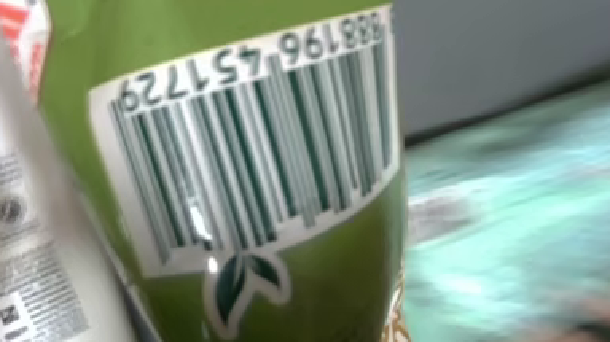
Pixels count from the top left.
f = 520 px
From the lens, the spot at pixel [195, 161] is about 2.5 inches away.
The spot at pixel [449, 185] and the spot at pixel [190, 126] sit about 4.8 inches from each other.
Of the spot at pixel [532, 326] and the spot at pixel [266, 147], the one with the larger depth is the spot at pixel [532, 326].
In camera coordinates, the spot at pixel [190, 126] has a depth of 2.5 inches.
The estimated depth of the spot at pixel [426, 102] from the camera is 7.2 inches.
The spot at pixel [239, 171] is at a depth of 2.6 inches.
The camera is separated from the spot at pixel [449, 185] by 6.7 inches.
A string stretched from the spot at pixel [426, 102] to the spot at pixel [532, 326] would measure 3.4 inches.
